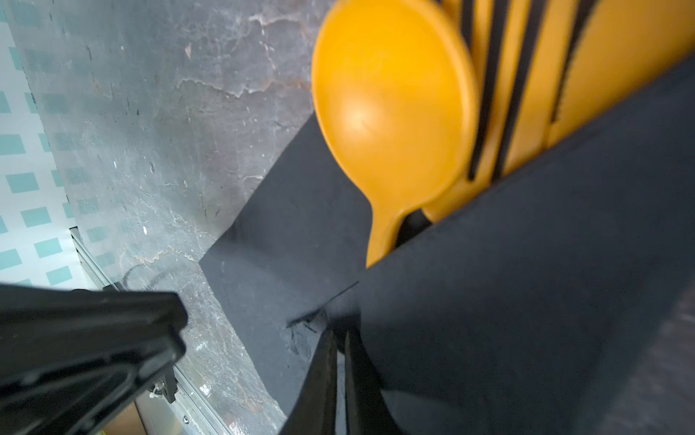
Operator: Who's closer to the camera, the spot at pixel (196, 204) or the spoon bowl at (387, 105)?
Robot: It's the spoon bowl at (387, 105).
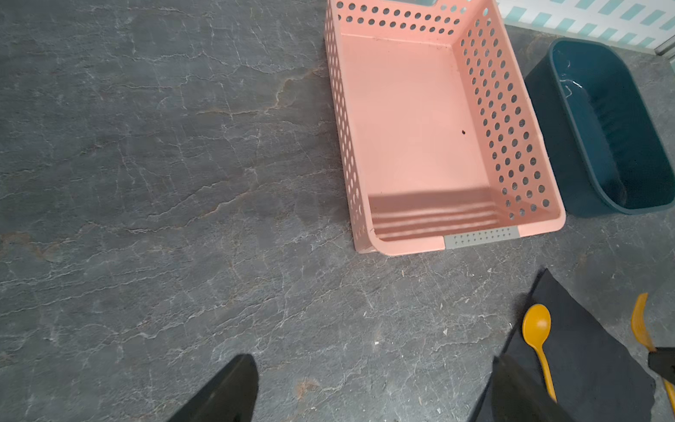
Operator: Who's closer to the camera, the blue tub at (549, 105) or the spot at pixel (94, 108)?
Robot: It's the spot at pixel (94, 108).
